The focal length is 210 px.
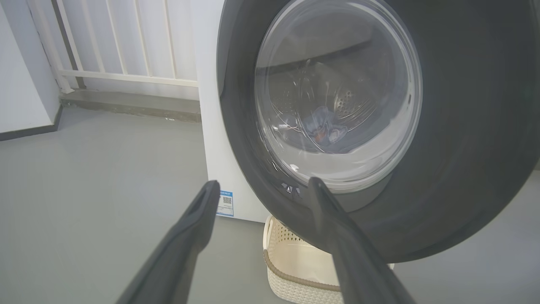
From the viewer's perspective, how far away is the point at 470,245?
0.72 meters

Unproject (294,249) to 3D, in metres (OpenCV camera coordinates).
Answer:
(0.078, 0.278, 0.647)

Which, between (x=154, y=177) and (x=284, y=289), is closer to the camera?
(x=284, y=289)

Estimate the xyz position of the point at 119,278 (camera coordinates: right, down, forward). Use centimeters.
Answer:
(-38.6, 30.0, 51.5)

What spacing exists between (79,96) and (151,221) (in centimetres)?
120.8

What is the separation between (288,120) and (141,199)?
0.61 metres

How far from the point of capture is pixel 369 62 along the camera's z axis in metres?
0.43

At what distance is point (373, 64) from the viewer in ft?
1.40

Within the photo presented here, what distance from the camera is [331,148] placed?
527mm

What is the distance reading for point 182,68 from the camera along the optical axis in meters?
1.23

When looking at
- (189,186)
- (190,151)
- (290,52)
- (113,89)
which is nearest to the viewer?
(290,52)

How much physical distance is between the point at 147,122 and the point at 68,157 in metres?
0.45

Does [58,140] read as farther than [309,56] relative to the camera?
Yes

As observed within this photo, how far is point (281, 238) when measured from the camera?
2.173 feet

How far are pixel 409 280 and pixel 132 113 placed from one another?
1.58m

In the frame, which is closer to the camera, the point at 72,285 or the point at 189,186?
the point at 72,285

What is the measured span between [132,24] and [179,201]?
106.9 cm

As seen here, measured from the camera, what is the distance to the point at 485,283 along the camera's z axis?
60.1 cm

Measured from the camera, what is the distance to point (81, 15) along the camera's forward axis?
110.9 cm

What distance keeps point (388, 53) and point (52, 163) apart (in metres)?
1.27

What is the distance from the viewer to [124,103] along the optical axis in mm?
1261

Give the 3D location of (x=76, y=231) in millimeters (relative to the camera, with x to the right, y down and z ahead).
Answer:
(-589, 214, 608)

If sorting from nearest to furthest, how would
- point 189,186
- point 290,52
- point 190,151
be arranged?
point 290,52 < point 189,186 < point 190,151
